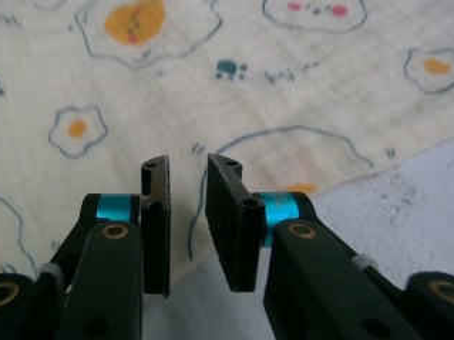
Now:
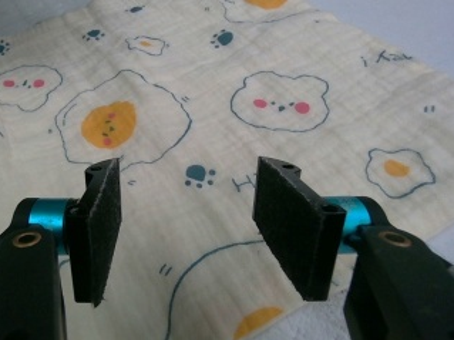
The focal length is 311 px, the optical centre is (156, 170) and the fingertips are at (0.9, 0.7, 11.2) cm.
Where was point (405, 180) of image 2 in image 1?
[444, 77]
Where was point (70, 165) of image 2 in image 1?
[93, 60]
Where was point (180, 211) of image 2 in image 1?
[211, 100]
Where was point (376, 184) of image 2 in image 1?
[414, 80]
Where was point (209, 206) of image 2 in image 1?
[241, 97]
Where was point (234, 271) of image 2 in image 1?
[267, 153]
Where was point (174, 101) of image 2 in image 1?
[204, 2]
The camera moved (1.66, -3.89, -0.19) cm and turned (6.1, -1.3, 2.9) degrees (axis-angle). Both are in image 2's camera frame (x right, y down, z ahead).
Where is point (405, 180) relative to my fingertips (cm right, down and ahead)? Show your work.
Same point in image 1: (444, 77)
Lens distortion: small
With the camera's turn undone = (444, 77) rotated by (-6.1, 1.3, -2.9) degrees = (445, 96)
Disparity in y = 96 − 180 = -84 px
Pixels from centre = 96 − 170 = -74 px
Depth = (focal length × move down − pixels from centre × move ahead) / disparity = (311 × (-3.89) − (-74) × (-0.19)) / (-84) = (-1209.79 − 14.06) / (-84) = -1223.85 / (-84) = 14.6 cm
Right of the camera ≈ 11.9 cm
Down from the camera ≈ 0.5 cm
Offset = (right, down, depth) − fingertips = (11.9, 0.5, 14.6) − (0.9, 0.7, 11.2) = (11.0, -0.2, 3.4) cm
Between the fingers? no
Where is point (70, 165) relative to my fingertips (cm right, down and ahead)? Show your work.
Same point in image 1: (93, 60)
Lens distortion: small
With the camera's turn undone = (93, 60) rotated by (-6.1, 1.3, -2.9) degrees = (98, 99)
Disparity in y = 99 − 165 = -66 px
Pixels from centre = 99 − 170 = -71 px
Depth = (focal length × move down − pixels from centre × move ahead) / disparity = (311 × (-3.89) − (-71) × (-0.19)) / (-66) = (-1209.79 − 13.49) / (-66) = -1223.28 / (-66) = 18.5 cm
Right of the camera = (x − centre x) × depth / focal length = (70 − 156) × 18.5 / 311 = -5.1 cm
Down from the camera = (y − centre y) × depth / focal length = (165 − 170) × 18.5 / 311 = -0.3 cm
Offset = (right, down, depth) − fingertips = (-5.1, -0.3, 18.5) − (0.9, 0.7, 11.2) = (-6.0, -1.0, 7.3) cm
Between the fingers? no
